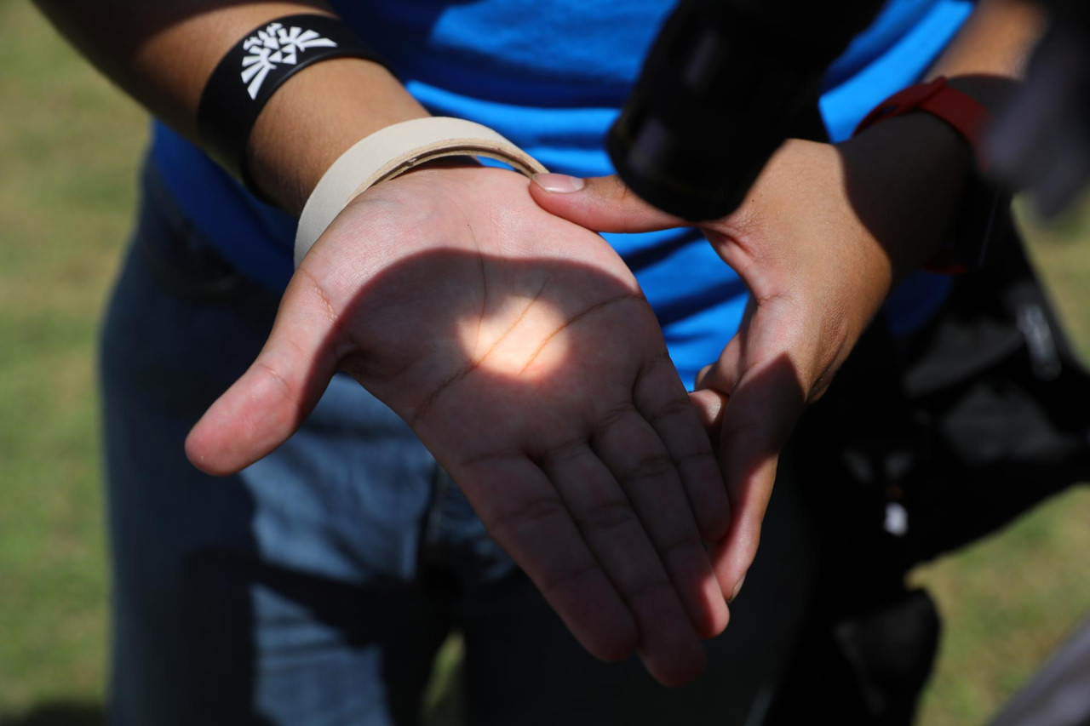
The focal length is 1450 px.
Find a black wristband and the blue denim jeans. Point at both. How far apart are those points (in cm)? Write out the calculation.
Black wristband: pixel (265, 77), depth ≈ 50.3 cm
Blue denim jeans: pixel (346, 550), depth ≈ 57.9 cm
Offset across the image ≈ 17.4 cm
Depth offset = 57.9 - 50.3 = 7.6 cm
Straight-line distance = sqrt(offset across the image^2 + depth offset^2) = sqrt(17.4^2 + 7.6^2) = 19.0 cm
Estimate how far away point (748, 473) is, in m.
0.484
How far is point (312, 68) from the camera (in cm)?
50.6
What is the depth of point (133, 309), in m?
0.598
